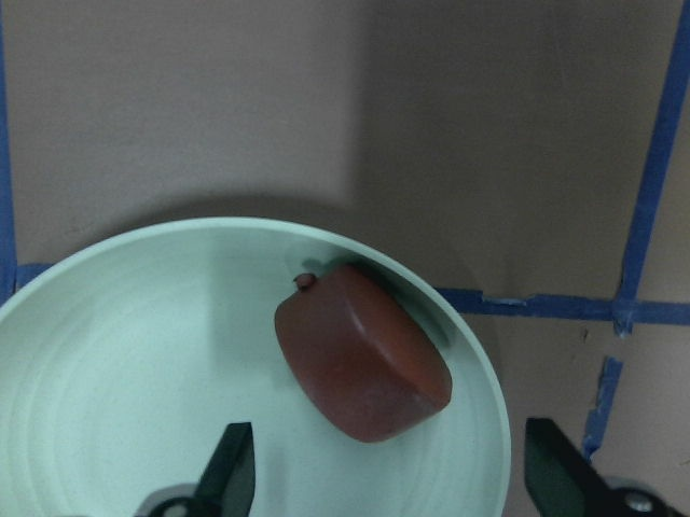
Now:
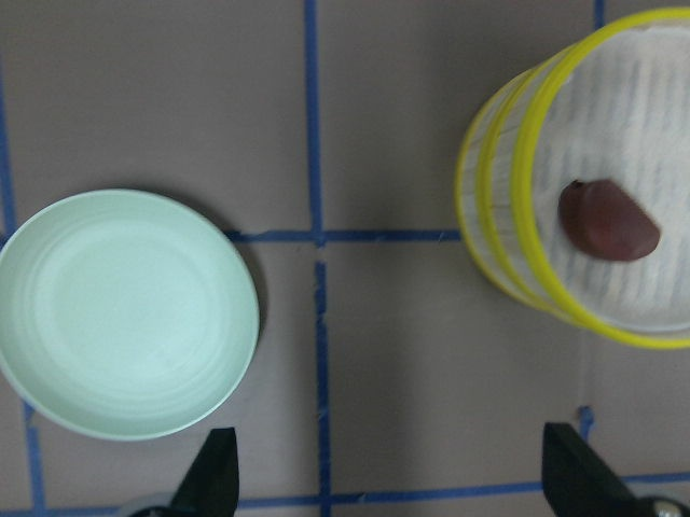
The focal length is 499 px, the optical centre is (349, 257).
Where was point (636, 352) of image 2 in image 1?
out of view
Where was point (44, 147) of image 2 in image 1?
out of view
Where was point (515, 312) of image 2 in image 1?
out of view
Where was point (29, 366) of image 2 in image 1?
out of view
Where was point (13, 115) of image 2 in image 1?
out of view
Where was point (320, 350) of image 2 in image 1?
out of view
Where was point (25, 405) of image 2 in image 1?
out of view
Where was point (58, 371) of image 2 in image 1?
out of view
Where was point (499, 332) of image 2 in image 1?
out of view
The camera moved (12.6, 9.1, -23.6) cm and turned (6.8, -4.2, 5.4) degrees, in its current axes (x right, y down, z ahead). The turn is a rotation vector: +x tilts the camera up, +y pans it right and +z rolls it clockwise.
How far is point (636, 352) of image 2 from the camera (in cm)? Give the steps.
Same point in image 1: out of view, so can't triangulate
Depth by eye ≈ 46.7 cm
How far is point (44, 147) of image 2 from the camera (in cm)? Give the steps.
Same point in image 1: out of view, so can't triangulate
Depth by eye ≈ 41.5 cm
